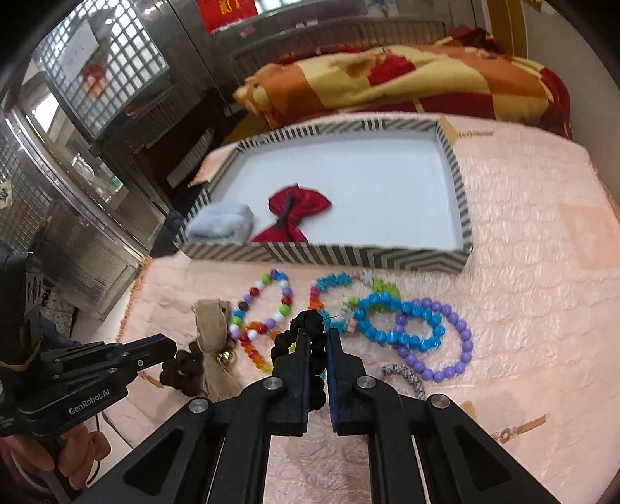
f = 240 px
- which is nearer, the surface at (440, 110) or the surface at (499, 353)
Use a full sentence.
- In this photo, of the surface at (440, 110) and the surface at (499, 353), the one closer to the camera is the surface at (499, 353).
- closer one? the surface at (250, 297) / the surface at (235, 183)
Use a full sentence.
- In the depth comparison of the surface at (250, 297) and the surface at (235, 183), the closer one is the surface at (250, 297).
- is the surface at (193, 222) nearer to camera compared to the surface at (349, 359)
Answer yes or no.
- No
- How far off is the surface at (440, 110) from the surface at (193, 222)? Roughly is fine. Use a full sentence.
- distance from the surface at (193, 222) to the surface at (440, 110) is roughly 41 cm
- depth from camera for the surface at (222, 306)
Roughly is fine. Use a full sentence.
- Along the camera's viewing axis, the surface at (222, 306) is 22 cm out.
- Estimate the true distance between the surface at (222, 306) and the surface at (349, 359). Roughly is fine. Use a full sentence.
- From the surface at (222, 306) to the surface at (349, 359) it is 17 cm.
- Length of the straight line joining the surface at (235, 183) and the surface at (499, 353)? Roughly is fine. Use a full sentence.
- Between the surface at (235, 183) and the surface at (499, 353), the distance is 40 cm.
